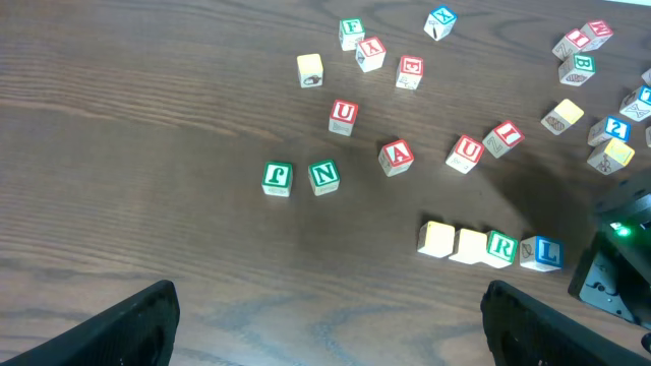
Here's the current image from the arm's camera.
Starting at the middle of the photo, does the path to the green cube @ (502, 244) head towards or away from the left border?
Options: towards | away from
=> away from
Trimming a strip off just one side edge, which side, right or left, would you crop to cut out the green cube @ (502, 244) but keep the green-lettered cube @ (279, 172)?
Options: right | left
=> right
